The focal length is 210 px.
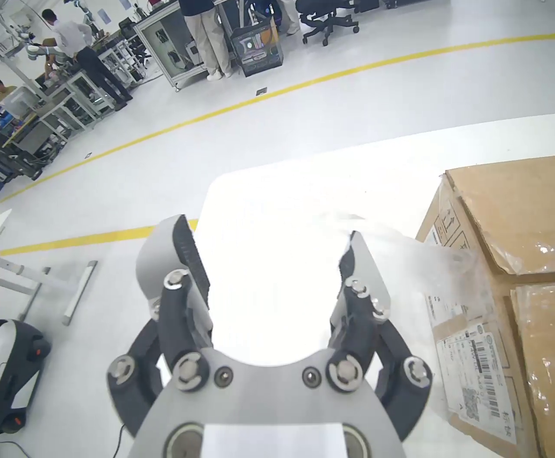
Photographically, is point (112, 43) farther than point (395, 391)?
Yes

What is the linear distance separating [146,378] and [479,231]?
0.247 metres

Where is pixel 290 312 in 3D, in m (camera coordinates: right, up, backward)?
(0.035, -0.133, -0.340)

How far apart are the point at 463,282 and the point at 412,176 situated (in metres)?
0.275

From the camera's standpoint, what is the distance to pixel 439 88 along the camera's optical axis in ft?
4.481

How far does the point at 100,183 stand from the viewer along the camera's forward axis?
7.452 ft

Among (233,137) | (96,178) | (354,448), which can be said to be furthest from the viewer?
(96,178)

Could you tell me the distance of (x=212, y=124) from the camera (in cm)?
213.1

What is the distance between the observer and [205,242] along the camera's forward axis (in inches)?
19.77

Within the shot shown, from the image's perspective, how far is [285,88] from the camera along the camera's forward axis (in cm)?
202.3

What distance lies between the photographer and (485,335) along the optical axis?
148 millimetres

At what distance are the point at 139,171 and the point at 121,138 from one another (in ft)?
3.984

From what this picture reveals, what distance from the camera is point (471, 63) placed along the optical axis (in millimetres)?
1388

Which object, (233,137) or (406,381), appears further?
(233,137)

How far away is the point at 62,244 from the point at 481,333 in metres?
2.747

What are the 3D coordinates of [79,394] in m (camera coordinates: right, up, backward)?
(-1.053, -0.904, -1.035)

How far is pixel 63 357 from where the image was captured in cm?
118.5

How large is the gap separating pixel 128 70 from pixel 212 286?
17.518 ft

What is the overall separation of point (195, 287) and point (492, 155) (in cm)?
55.1

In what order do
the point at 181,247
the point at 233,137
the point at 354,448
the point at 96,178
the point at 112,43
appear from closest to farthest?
the point at 354,448 < the point at 181,247 < the point at 233,137 < the point at 96,178 < the point at 112,43

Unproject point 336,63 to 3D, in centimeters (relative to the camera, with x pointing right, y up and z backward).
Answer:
(66.1, 166.2, -196.8)

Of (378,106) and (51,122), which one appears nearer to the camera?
(378,106)

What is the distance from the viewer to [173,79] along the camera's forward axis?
2819 mm
